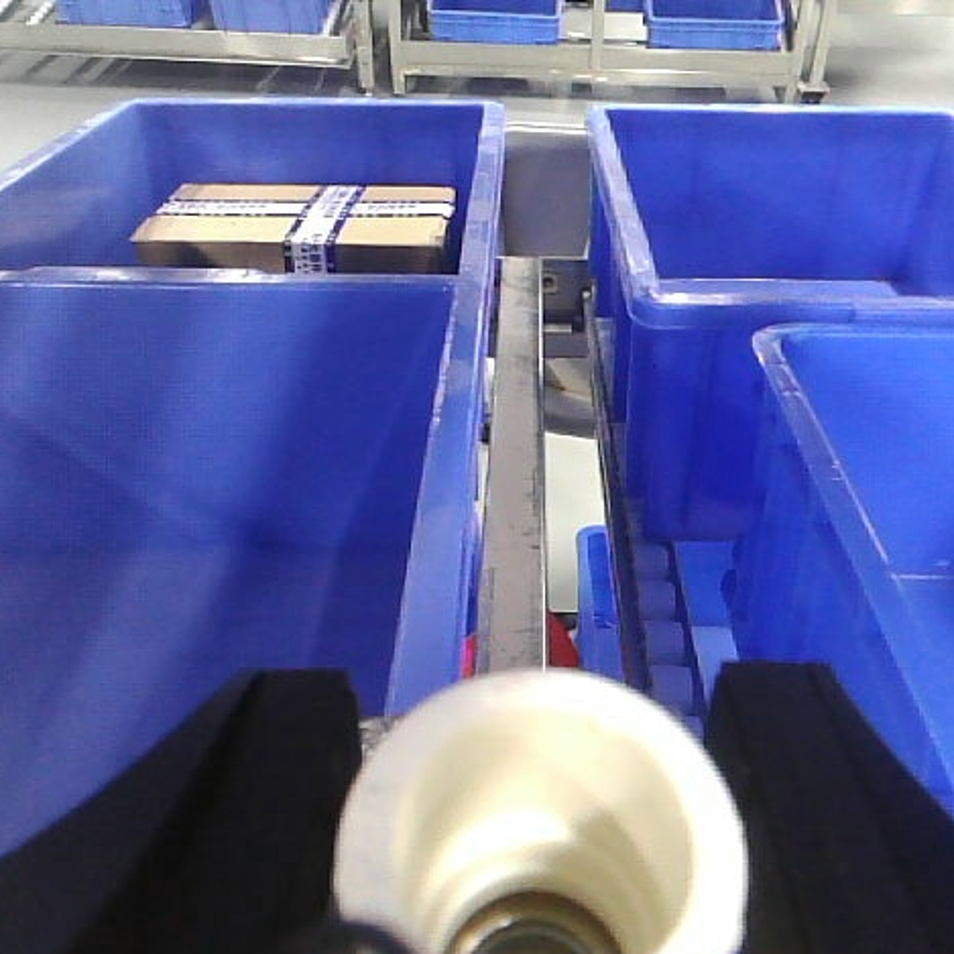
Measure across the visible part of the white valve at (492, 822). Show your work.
Physical size ≈ 3.5 cm
Edges: (342, 822), (741, 822)
Size in pixels = 741 - 342 = 399 px
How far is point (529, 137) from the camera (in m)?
0.969
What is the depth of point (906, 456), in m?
0.530
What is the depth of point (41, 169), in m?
0.695
